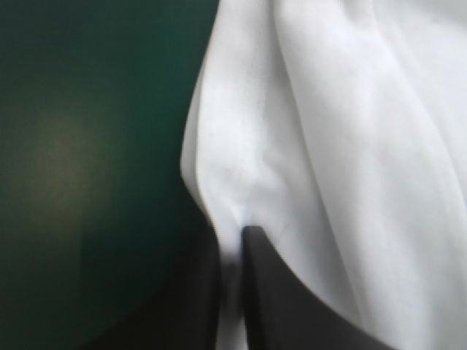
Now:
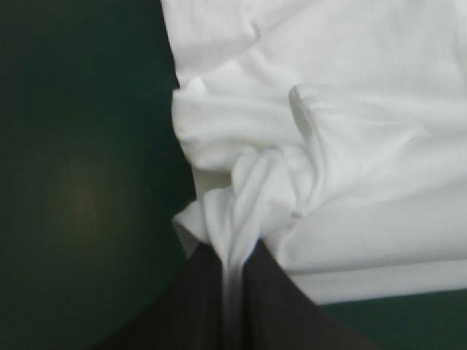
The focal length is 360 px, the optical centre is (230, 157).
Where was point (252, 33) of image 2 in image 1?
out of view
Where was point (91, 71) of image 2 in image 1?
out of view
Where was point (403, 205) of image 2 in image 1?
out of view
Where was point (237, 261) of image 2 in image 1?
moved
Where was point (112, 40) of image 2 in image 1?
out of view
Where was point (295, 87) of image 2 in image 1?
out of view
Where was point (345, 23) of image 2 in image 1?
out of view
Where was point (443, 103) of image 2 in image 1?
out of view
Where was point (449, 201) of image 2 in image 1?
out of view
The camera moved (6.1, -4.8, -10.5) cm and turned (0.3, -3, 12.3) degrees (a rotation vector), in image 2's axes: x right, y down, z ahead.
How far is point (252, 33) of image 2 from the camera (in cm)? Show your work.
Match in image 1: out of view, so can't triangulate
Depth by eye ≈ 21.4 cm
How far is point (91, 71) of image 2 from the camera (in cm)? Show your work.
Match in image 1: out of view, so can't triangulate
Depth by eye ≈ 21.7 cm
